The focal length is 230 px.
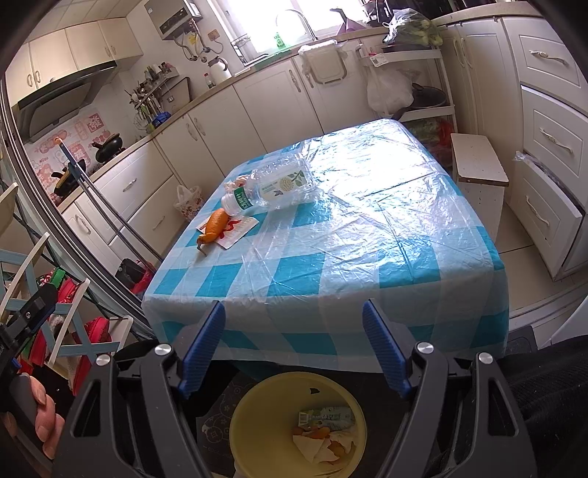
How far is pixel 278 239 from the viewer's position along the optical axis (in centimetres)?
29.7

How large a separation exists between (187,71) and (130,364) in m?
2.138

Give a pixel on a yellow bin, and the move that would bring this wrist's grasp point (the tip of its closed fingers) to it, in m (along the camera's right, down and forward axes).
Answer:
(257, 415), offset (-0.069, 0.274, 0.196)

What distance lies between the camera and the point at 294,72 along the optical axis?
3.035 feet

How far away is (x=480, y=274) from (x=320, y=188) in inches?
10.50

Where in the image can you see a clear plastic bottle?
(276, 185)

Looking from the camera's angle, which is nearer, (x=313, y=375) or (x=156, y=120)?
(x=313, y=375)

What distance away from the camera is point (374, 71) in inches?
26.51

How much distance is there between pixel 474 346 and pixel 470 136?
83.1 cm

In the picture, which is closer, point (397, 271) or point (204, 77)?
point (397, 271)

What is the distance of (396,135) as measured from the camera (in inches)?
15.63

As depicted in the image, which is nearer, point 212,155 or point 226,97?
point 226,97

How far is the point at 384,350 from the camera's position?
0.082 m

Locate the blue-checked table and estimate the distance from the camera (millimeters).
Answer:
[367, 257], 211 millimeters

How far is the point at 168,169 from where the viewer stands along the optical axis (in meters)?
1.436

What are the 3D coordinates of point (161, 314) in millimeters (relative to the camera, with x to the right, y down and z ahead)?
(-212, 108, 305)

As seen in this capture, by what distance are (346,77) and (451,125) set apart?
0.568 meters

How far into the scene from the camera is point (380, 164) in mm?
335

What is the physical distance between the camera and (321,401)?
16.04 inches

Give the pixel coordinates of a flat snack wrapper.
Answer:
(239, 229)

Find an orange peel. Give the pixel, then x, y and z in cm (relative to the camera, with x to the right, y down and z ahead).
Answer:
(215, 224), at (-13.2, -3.7, 36.5)

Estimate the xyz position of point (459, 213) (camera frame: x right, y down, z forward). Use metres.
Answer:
(0.180, -0.036, 0.195)

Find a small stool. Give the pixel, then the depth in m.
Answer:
(477,165), 0.482 m
